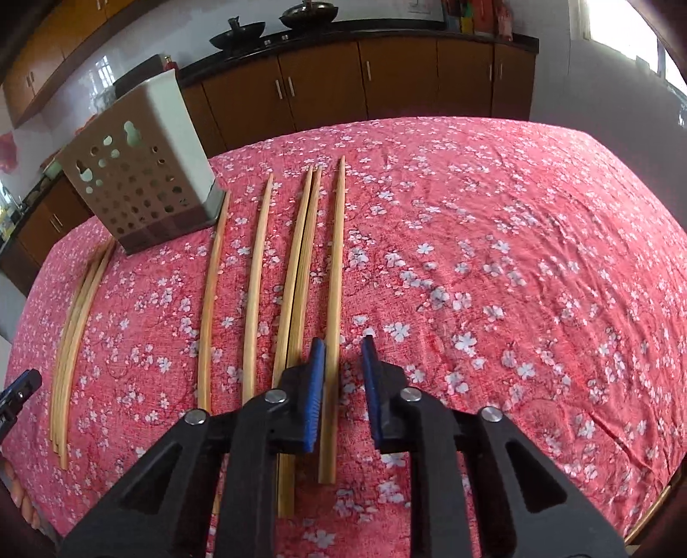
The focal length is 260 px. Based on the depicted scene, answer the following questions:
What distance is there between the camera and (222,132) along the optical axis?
1.102 metres

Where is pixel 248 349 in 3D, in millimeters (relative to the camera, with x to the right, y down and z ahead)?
(-51, 38, 133)

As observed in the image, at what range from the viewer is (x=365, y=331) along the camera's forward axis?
0.451ft

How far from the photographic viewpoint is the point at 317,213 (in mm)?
202

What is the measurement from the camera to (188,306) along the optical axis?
16.3cm

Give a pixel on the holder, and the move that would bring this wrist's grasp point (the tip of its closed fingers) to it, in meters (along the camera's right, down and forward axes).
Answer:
(137,171), offset (-0.170, -0.124, 0.026)

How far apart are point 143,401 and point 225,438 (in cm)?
11.5

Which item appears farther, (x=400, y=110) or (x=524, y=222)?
(x=400, y=110)

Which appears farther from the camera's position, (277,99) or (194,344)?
(277,99)

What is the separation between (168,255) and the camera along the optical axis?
0.662 ft

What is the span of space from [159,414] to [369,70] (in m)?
1.434

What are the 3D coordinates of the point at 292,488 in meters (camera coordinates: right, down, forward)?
(-0.023, 0.095, 0.091)

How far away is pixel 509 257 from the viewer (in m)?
0.151

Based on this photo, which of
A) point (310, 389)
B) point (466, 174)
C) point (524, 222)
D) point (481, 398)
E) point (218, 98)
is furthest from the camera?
point (218, 98)

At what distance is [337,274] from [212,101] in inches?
52.30

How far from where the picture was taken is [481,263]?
152mm

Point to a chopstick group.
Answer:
(74, 335)

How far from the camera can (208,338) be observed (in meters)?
0.141

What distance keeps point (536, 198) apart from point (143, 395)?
0.349m
